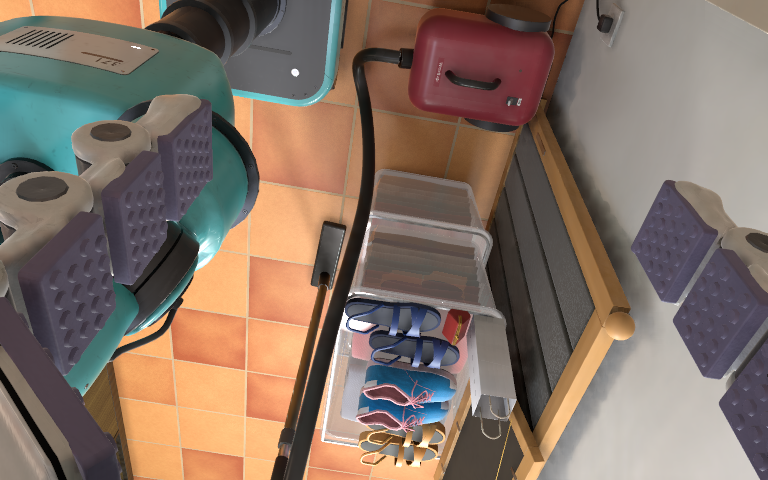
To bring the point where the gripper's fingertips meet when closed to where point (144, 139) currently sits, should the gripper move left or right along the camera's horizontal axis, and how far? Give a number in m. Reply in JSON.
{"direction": "left", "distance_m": 0.063}

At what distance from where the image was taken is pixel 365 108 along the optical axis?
5.501ft

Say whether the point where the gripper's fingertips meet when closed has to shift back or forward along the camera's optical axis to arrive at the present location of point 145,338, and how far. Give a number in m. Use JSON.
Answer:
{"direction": "forward", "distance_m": 0.339}

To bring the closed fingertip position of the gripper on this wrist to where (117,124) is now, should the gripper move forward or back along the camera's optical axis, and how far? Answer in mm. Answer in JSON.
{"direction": "back", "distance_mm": 30}

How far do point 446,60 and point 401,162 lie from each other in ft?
1.601

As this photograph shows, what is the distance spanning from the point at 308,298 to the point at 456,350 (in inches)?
40.25

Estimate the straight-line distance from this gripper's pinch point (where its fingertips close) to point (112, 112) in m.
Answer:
0.554

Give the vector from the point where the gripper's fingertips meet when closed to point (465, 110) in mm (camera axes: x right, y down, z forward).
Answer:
(217, -349, 1432)

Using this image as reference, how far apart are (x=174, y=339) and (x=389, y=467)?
51.22 inches

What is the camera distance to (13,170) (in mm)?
636

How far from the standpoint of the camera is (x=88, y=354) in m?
0.394

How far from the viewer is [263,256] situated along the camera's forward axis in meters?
2.198

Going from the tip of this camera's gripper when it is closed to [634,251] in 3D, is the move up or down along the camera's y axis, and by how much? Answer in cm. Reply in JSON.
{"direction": "down", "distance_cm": 2.0}

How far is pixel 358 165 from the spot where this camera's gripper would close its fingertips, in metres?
1.813

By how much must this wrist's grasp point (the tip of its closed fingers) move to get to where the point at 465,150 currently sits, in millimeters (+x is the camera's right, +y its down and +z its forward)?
(262, -285, 1735)

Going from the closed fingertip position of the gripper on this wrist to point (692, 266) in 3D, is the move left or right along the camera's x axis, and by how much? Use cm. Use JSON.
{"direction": "right", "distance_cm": 5.9}

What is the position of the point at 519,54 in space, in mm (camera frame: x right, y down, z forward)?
(358, -491, 1479)

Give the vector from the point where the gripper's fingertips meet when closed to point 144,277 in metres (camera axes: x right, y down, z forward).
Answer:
(-0.208, 0.047, 0.308)

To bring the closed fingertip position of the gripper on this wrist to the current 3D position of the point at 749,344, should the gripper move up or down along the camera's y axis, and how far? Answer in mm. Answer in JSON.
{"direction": "down", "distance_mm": 38}

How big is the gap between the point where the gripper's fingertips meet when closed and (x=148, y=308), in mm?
382
